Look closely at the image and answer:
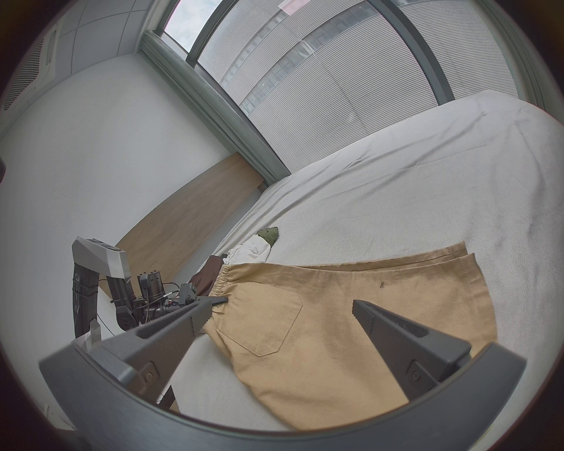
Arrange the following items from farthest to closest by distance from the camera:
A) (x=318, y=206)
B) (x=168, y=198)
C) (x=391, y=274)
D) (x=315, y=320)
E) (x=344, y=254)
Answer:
(x=168, y=198) → (x=318, y=206) → (x=344, y=254) → (x=315, y=320) → (x=391, y=274)

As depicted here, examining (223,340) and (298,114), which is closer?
(223,340)

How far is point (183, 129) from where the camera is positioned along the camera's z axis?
1063 millimetres

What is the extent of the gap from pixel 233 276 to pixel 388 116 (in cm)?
125.6

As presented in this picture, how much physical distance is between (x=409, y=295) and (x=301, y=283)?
0.578 feet

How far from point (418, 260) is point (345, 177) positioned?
44.6 cm

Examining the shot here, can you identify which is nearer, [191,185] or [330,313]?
[330,313]

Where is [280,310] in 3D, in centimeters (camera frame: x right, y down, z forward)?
(-0.2, 14.6, 24.5)

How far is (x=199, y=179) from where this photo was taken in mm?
1056

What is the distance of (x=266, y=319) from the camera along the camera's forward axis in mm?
237

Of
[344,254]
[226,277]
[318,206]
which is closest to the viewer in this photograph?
[344,254]

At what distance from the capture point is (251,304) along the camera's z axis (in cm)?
27.4

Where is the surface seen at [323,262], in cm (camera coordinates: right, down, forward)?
(8.9, 7.6, 31.2)

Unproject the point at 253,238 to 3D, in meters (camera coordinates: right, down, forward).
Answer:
(-0.106, 0.049, 0.573)

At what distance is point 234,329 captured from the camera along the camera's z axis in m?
0.237

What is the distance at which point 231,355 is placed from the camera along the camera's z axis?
199 mm

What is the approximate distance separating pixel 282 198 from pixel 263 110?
34.93 inches

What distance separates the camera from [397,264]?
0.186 meters

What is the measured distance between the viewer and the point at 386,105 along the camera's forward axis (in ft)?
2.337

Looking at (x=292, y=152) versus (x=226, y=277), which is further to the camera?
(x=292, y=152)

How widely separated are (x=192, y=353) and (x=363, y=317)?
0.501 m

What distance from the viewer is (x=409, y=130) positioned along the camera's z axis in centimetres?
47.7

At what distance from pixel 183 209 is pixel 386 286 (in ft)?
3.708
